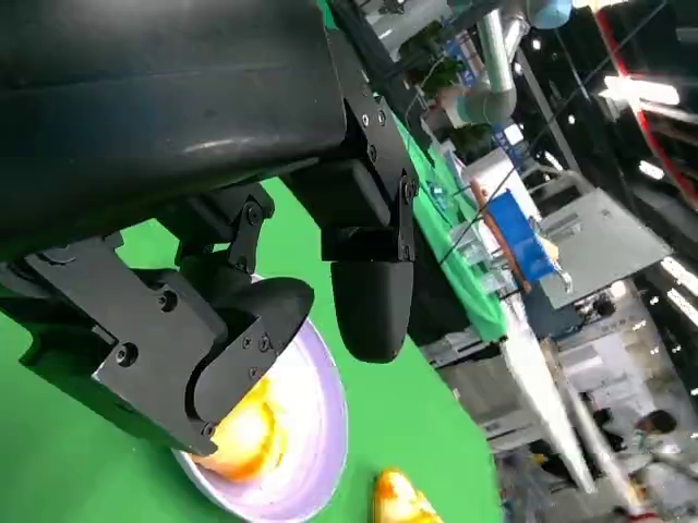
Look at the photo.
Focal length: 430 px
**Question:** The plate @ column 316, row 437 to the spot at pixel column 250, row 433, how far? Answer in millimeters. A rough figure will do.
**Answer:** 117 mm.

